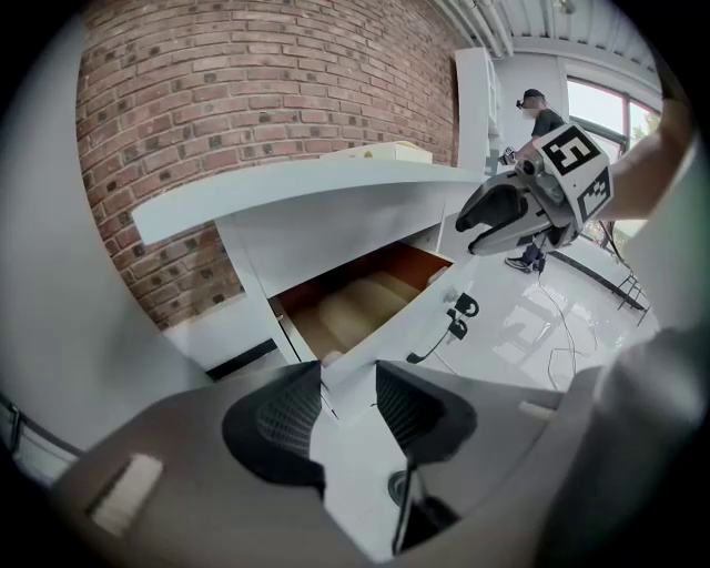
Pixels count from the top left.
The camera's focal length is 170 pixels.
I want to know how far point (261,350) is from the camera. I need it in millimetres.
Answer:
751 mm, roughly.
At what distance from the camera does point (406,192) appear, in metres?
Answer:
It's roughly 0.182 m from the lens.
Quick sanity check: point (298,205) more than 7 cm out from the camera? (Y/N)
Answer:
Y
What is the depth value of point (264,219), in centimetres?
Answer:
10.4 cm.
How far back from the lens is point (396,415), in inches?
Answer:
3.0 in.
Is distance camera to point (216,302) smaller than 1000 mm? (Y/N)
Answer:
Y
